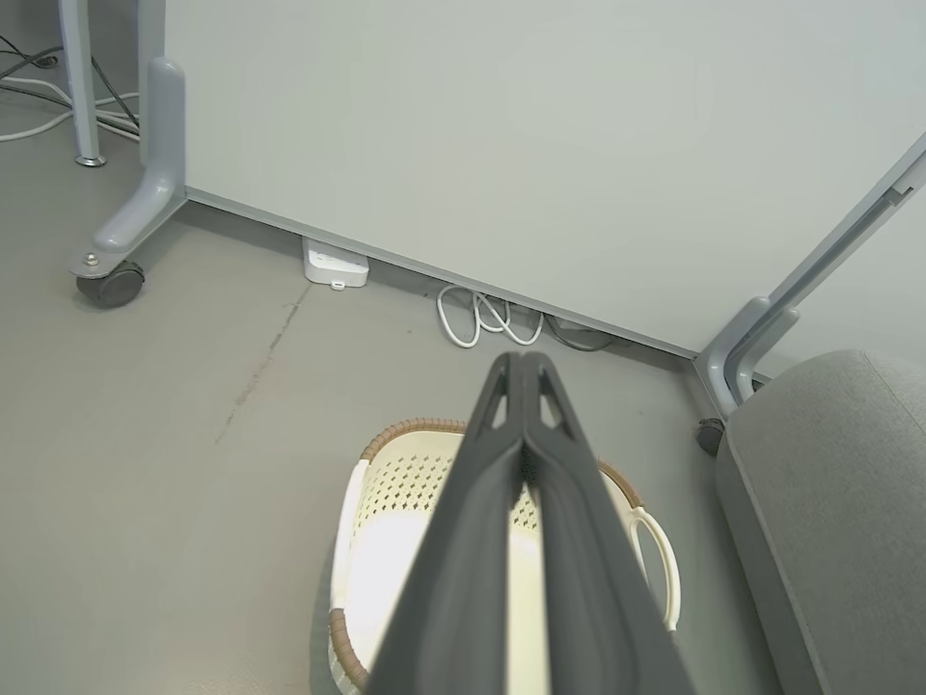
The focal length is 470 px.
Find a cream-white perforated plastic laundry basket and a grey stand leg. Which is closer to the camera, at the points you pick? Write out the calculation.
Cream-white perforated plastic laundry basket: pixel (409, 452), depth: about 46.0 cm
Grey stand leg: pixel (96, 264), depth: about 51.5 cm
Comparison: 46.0 < 51.5
Closer: cream-white perforated plastic laundry basket
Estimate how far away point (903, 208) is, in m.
0.736
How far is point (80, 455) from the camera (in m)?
0.436
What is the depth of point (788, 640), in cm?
51.9
